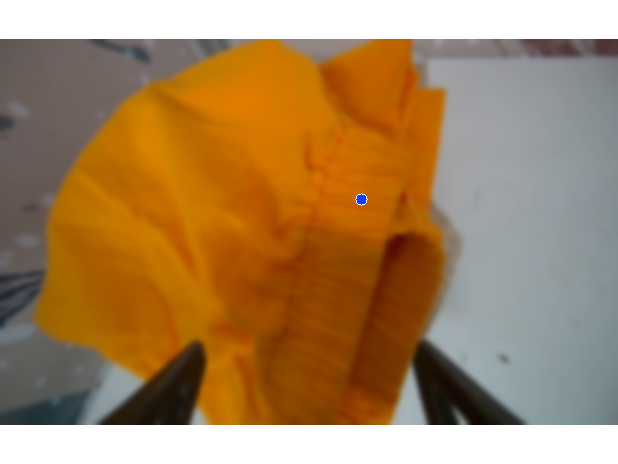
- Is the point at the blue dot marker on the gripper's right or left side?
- Right for the point at the blue dot marker.
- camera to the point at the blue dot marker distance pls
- Depth: 10.4 centimeters.
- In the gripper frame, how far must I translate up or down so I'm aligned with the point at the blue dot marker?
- Moving 5.2 centimeters up aligns it.
